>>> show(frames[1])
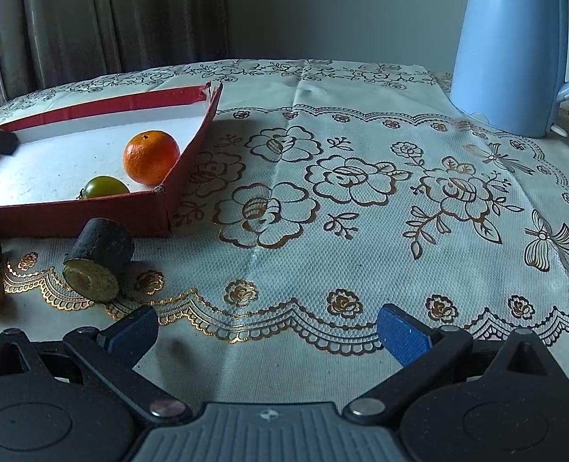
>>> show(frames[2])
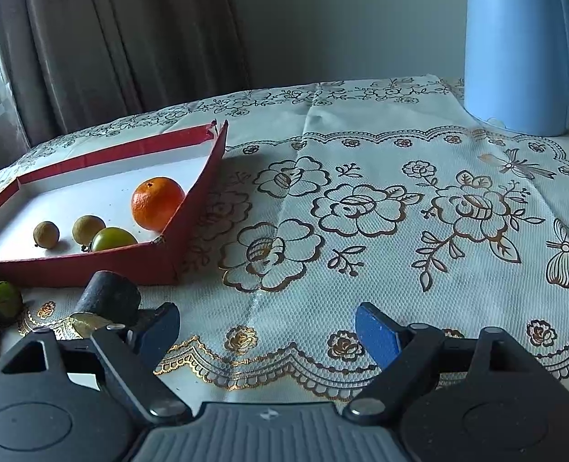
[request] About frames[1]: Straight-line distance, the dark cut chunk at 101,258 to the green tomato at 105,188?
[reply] 65 mm
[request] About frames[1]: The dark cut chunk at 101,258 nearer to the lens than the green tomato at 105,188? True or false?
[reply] True
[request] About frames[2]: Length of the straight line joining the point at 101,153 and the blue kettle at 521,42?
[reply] 491 mm
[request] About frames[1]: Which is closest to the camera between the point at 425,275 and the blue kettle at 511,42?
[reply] The point at 425,275
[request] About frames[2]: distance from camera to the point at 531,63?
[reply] 259 mm
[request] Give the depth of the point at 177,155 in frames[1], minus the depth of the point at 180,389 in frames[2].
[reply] 95 mm
